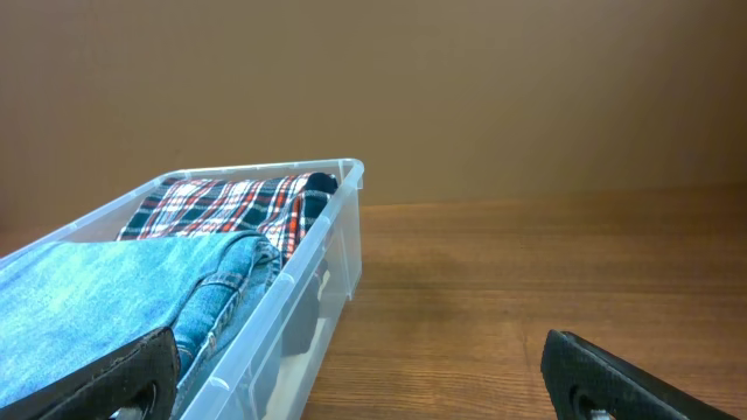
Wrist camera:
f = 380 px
the container located at (258, 384) lateral side relative to the gripper: left
measured fingertip distance to the denim located at (89, 293): 25.7 cm
the plaid cloth located at (193, 208) side relative to gripper (left/right): left
the container located at (258, 384) forward separation from fingertips along the tool axis: 7.4 cm
forward reach from fingertips to the plaid cloth located at (193, 208): 29.1 cm
